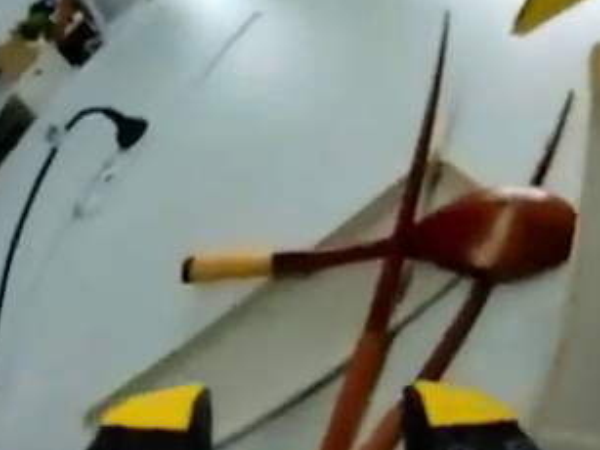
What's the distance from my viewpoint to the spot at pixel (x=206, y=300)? 206 millimetres.
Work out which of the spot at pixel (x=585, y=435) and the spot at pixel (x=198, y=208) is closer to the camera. The spot at pixel (x=585, y=435).
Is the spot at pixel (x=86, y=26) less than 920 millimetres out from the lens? No.
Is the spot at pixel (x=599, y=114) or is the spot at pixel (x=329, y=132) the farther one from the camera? The spot at pixel (x=329, y=132).
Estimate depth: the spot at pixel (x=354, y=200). 197 millimetres.
